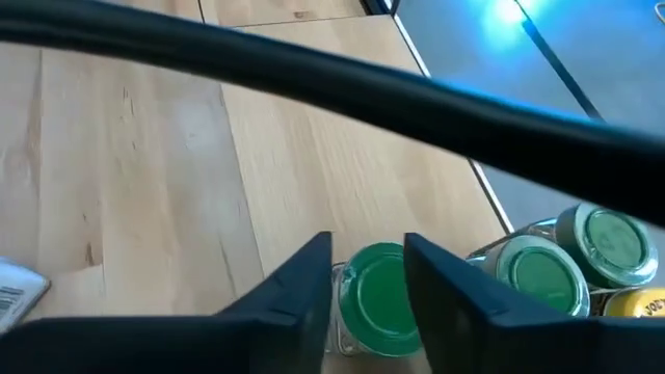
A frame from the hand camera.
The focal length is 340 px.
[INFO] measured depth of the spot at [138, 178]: 29.6 cm
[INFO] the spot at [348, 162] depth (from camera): 28.5 cm
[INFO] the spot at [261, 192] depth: 26.1 cm
